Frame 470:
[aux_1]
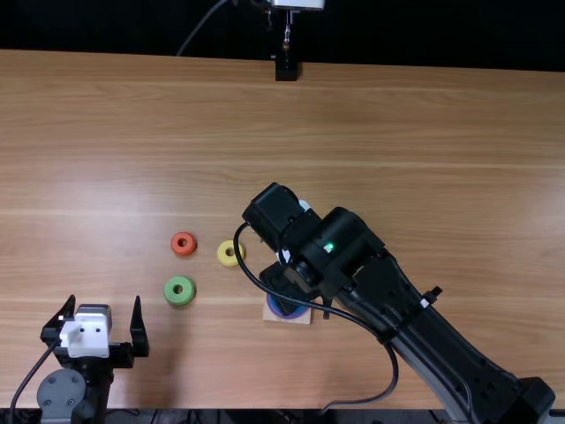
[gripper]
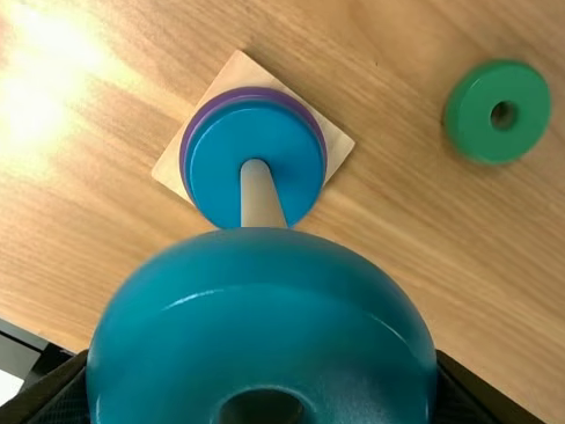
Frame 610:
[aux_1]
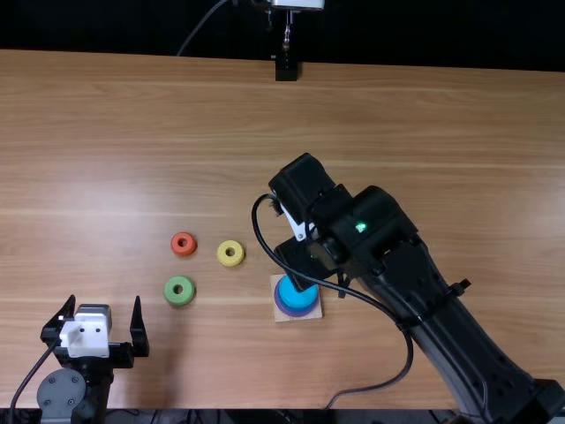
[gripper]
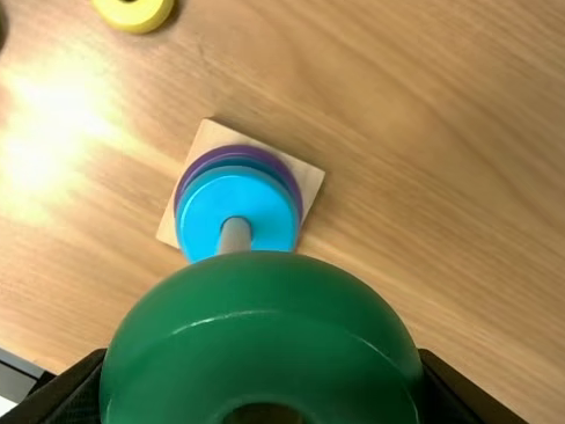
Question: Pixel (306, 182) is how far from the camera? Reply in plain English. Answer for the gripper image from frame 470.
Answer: It's 21.8 centimeters away.

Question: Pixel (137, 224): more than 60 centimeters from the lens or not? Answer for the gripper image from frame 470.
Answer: no

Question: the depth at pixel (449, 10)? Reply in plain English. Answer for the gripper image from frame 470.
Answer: Roughly 25.4 centimeters.

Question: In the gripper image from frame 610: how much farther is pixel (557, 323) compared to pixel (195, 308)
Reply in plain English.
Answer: It's 26.9 centimeters deeper.

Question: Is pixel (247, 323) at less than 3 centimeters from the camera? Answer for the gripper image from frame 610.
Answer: no

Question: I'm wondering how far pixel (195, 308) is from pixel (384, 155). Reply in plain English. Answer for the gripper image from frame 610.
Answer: Best guess: 24.8 centimeters.

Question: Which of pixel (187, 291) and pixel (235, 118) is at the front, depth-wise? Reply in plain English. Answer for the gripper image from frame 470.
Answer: That would be pixel (187, 291).

